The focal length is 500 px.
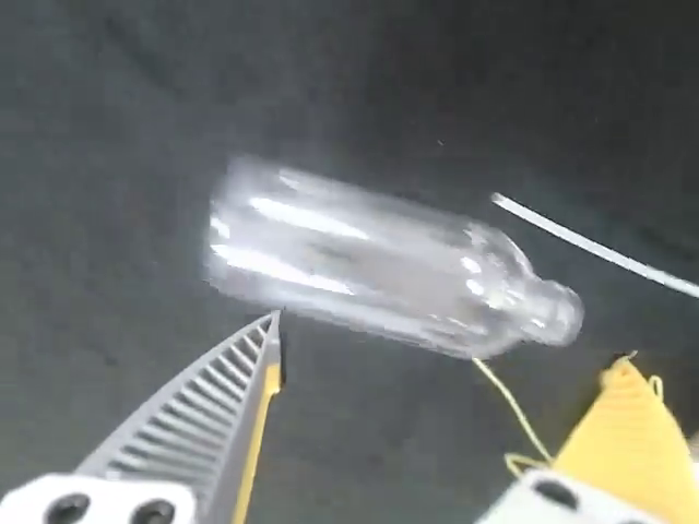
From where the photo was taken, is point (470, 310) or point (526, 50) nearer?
point (526, 50)

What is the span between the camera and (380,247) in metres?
0.178

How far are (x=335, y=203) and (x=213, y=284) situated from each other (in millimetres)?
59

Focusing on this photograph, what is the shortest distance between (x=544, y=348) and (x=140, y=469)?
15.1 cm

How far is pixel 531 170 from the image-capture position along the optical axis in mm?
163

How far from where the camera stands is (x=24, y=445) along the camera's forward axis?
23.7 centimetres

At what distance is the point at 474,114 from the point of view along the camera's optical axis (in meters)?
0.158

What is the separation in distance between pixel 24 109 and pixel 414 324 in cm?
16.0

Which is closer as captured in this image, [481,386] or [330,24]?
[330,24]

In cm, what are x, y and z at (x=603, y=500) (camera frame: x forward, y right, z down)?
(7.0, 3.8, 3.5)

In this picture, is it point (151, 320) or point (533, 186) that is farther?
point (151, 320)

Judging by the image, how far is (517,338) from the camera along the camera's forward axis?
185 mm

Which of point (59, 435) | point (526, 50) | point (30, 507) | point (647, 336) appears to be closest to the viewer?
point (30, 507)

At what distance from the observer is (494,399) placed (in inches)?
7.67

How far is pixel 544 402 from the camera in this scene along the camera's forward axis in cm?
19.2

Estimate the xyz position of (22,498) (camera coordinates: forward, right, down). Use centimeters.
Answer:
(6.9, -4.4, 3.4)

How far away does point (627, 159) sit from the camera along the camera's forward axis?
158mm

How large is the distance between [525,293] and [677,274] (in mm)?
49

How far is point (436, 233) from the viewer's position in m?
0.173

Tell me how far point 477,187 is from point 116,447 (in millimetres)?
130

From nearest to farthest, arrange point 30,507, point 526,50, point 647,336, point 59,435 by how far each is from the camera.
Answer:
1. point 30,507
2. point 526,50
3. point 647,336
4. point 59,435

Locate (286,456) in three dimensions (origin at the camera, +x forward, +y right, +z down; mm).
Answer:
(219, -22, 89)

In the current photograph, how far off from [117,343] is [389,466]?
12.6cm
